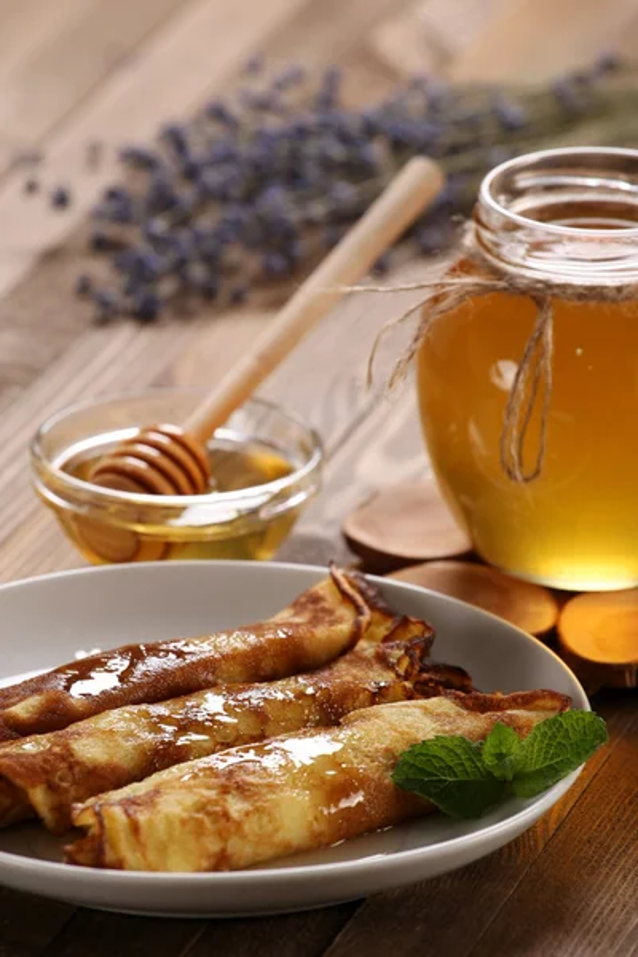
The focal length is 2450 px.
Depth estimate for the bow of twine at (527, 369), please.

Approximately 26.6 in.

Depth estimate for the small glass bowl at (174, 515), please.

Approximately 28.2 in.

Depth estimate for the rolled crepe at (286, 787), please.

Approximately 23.1 in.

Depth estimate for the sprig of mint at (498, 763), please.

Approximately 23.5 in.

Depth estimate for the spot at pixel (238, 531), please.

Approximately 28.5 in.

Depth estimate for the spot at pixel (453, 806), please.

Approximately 23.4 in.

